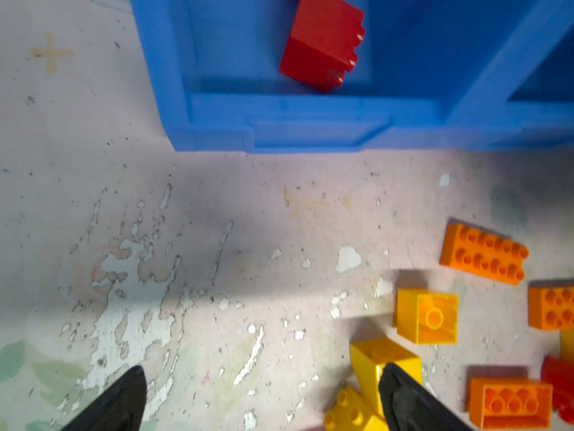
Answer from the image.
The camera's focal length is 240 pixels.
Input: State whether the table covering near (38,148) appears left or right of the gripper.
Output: From what I can see, left.
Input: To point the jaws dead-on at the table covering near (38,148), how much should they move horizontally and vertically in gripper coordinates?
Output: The gripper should go 13.7 centimetres left and 6.4 centimetres up.
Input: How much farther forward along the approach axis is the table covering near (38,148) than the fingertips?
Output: 9.0 centimetres.
